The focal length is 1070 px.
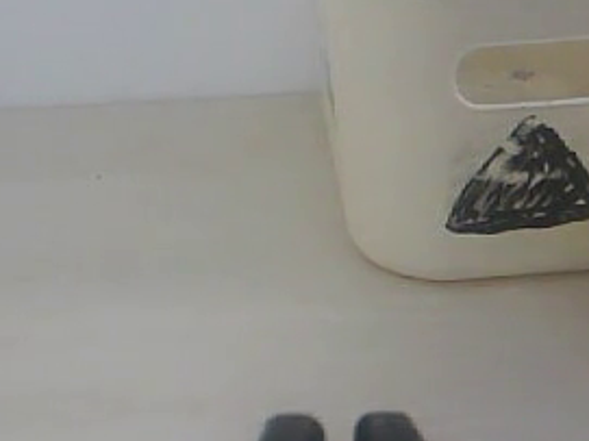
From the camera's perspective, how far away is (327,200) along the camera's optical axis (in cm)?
56.5

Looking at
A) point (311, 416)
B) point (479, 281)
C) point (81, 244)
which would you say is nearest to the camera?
point (311, 416)

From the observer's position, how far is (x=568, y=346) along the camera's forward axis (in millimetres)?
443

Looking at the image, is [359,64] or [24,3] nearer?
[359,64]

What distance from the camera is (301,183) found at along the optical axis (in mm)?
584

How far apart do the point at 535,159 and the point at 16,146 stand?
12.97 inches

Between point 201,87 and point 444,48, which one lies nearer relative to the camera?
point 444,48

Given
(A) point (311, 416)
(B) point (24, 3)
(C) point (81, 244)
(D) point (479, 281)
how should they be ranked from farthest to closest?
(B) point (24, 3), (C) point (81, 244), (D) point (479, 281), (A) point (311, 416)

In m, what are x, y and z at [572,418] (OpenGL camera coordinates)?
(0.107, -0.076, -0.404)

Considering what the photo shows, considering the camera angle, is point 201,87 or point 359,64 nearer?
point 359,64

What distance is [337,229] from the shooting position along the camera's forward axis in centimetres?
54.0

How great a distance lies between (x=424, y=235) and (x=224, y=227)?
0.389 ft

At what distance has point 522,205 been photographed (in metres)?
0.462

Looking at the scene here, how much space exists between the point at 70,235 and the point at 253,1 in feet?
0.674

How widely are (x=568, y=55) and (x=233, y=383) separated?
0.336 meters

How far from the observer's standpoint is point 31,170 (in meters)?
0.616

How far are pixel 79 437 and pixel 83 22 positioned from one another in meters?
0.331

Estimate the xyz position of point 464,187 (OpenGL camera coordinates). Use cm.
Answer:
(7.3, 1.4, -45.7)

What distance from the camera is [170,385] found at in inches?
17.13

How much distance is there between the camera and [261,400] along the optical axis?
1.390ft

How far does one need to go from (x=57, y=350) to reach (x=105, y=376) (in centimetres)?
3.1

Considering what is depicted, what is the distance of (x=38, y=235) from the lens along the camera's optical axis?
54.9 centimetres

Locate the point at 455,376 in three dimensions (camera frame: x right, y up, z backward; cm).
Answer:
(6.5, -6.4, -43.1)
